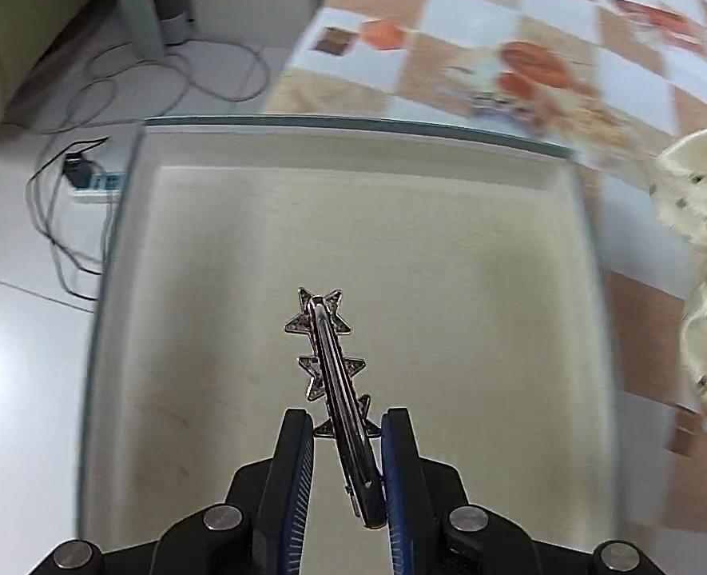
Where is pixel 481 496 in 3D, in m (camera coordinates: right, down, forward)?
(0.055, 0.089, 0.194)

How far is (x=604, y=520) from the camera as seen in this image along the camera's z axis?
174 mm

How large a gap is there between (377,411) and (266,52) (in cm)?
102.0

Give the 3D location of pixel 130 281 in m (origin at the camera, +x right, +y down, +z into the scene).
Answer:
(-0.099, -0.003, 0.204)

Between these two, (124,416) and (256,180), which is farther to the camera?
(256,180)

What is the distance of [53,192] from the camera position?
0.846 m

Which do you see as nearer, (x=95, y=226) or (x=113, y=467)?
(x=113, y=467)

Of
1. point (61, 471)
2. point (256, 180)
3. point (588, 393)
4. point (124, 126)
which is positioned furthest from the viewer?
point (124, 126)

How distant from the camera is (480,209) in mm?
244

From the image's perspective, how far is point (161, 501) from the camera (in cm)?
18.0

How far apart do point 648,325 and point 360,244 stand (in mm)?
163

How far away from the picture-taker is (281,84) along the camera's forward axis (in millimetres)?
265

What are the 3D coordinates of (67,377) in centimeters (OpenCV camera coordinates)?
(-48.9, 15.3, 73.3)

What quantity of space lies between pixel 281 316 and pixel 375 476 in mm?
105

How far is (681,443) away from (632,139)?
0.194 meters

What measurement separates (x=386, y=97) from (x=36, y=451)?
0.797 meters

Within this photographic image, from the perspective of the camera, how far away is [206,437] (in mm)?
192

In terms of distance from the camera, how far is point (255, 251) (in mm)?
224

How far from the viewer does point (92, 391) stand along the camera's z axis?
16.5cm

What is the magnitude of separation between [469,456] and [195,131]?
0.191m

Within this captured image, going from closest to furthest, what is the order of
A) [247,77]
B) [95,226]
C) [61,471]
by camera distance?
[61,471] → [95,226] → [247,77]

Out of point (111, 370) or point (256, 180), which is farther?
point (256, 180)

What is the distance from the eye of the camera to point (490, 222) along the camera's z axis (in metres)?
0.242
